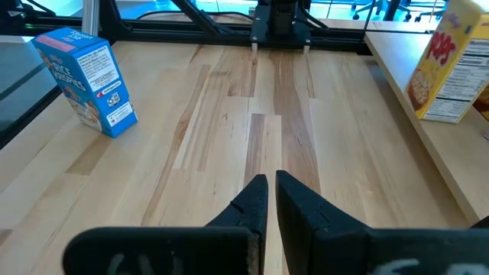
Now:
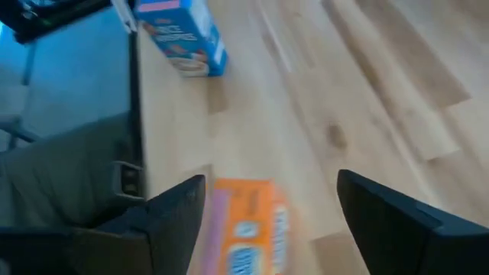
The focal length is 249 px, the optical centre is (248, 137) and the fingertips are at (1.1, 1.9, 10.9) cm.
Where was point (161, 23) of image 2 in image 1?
[54, 60]
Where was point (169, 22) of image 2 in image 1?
[61, 62]
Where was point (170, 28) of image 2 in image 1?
[62, 68]
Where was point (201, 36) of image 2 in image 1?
[90, 89]
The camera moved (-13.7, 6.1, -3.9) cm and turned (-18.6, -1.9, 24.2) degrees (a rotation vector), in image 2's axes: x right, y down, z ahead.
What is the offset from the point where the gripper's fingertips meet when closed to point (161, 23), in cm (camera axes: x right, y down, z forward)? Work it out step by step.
Match in image 1: (54, 60)
Lens distortion: small
Corrected for the turn = (54, 60) rotated by (18.6, 1.9, -24.2) degrees = (15, 64)
Disparity in x = 15 - 161 = -146 px
Pixels from centre = 15 - 248 = -233 px
Depth = (focal length × move right - pixels from centre × move ahead) / disparity = (249 × (-13.7) - (-233) × (-3.9)) / (-146) = (-3411.3 - 908.7) / (-146) = -4320 / (-146) = 29.6 cm
Right of the camera ≈ -10.4 cm
Down from the camera ≈ -13.7 cm
Offset = (right, down, depth) - fingertips = (-10.4, -13.7, 29.6) - (1.1, 1.9, 10.9) = (-11.5, -15.6, 18.7) cm
Would closing now pinch that exact spot? no
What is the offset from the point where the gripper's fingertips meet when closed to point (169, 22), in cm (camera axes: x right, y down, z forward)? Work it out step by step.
Match in image 1: (61, 62)
Lens distortion: small
Corrected for the turn = (61, 62) rotated by (18.6, 1.9, -24.2) degrees = (22, 63)
Disparity in x = 22 - 169 = -147 px
Pixels from centre = 22 - 248 = -226 px
Depth = (focal length × move right - pixels from centre × move ahead) / disparity = (249 × (-13.7) - (-226) × (-3.9)) / (-147) = (-3411.3 - 881.4) / (-147) = -4292.7 / (-147) = 29.2 cm
Right of the camera ≈ -9.4 cm
Down from the camera ≈ -13.6 cm
Offset = (right, down, depth) - fingertips = (-9.4, -13.6, 29.2) - (1.1, 1.9, 10.9) = (-10.5, -15.5, 18.3) cm
Would closing now pinch that exact spot? no
